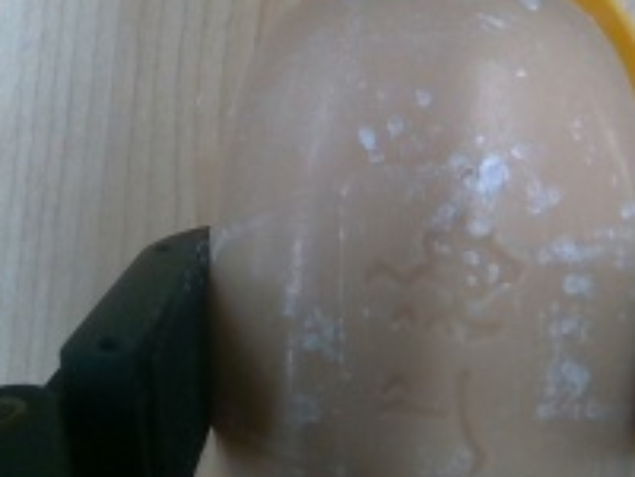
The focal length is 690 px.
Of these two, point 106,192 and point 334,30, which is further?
point 106,192

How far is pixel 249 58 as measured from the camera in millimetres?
178

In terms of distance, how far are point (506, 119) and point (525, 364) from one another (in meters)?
0.024

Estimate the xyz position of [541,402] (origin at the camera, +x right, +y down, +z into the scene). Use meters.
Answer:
(0.022, 0.016, 0.067)

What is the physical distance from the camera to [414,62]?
2.69 inches

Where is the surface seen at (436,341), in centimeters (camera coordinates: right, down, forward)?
(1.1, 1.0, 6.5)

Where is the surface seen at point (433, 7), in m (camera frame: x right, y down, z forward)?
(0.012, -0.024, 0.072)

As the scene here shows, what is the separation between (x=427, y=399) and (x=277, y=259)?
20 mm

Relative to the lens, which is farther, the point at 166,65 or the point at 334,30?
the point at 166,65

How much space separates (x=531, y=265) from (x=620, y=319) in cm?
1.4

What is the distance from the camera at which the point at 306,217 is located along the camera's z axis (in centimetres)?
6.8

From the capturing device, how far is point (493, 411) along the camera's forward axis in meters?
0.066

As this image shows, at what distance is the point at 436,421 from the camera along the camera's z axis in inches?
2.58

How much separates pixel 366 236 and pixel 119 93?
13.2 centimetres

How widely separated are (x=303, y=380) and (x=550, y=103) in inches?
1.47

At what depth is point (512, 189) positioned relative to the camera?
6.5cm

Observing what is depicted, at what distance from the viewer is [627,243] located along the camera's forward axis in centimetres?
7.2

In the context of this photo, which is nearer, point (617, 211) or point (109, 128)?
point (617, 211)

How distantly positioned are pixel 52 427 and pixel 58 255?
12.4 cm

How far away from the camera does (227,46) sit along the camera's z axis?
0.585ft

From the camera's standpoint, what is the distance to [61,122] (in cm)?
18.1
